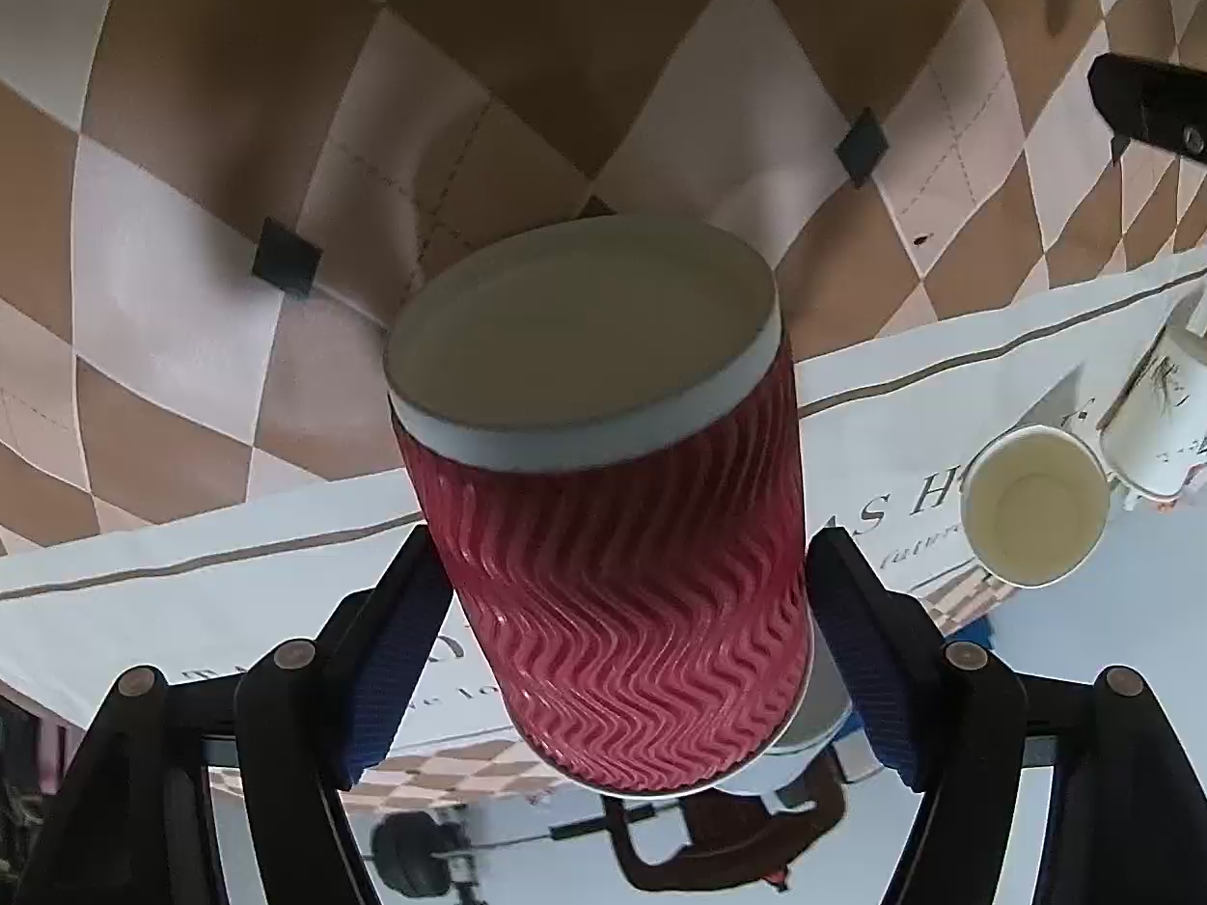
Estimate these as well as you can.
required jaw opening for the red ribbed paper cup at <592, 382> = 6.1 cm
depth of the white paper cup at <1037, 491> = 22.2 cm
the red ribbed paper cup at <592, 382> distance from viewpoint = 7.9 cm
